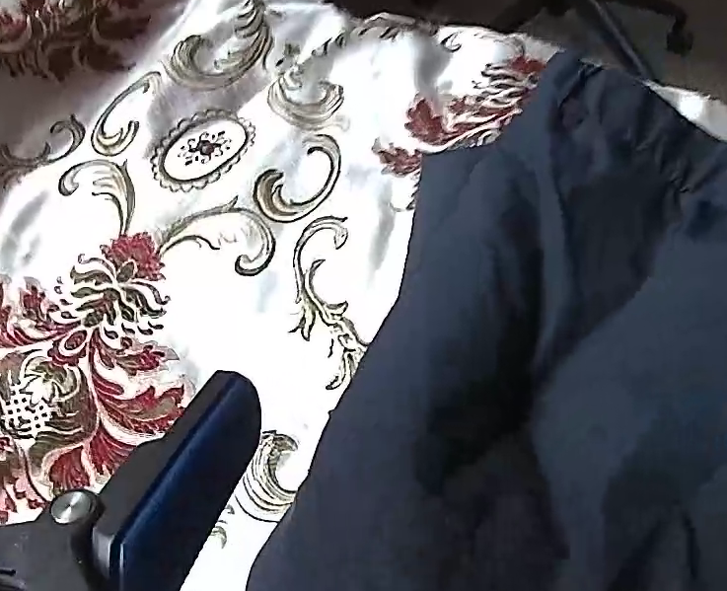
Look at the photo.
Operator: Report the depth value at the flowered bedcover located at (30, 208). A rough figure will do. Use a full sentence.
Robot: Seen from the camera, the flowered bedcover located at (30, 208) lies at a depth of 0.36 metres.
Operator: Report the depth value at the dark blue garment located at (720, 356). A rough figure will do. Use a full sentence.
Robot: Seen from the camera, the dark blue garment located at (720, 356) lies at a depth of 0.18 metres.
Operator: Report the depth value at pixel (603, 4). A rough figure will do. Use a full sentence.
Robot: Seen from the camera, pixel (603, 4) lies at a depth of 0.99 metres.
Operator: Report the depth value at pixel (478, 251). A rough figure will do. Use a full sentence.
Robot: Seen from the camera, pixel (478, 251) lies at a depth of 0.21 metres.
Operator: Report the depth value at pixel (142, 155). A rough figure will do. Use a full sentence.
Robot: Seen from the camera, pixel (142, 155) lies at a depth of 0.38 metres.
